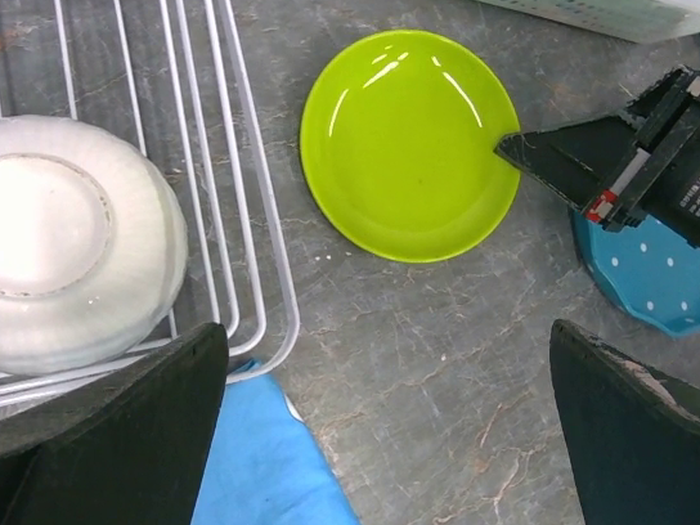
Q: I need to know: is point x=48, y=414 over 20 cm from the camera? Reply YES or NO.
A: NO
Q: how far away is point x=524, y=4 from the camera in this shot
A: Close to 41.9 cm.
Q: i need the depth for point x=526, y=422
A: Roughly 38.9 cm from the viewpoint.
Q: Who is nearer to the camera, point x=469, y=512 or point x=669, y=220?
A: Point x=669, y=220 is nearer the lens.
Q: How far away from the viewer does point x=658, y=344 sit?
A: The camera is 45.1 cm from point x=658, y=344.
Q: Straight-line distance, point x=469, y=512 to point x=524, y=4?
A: Estimated: 37.4 cm.
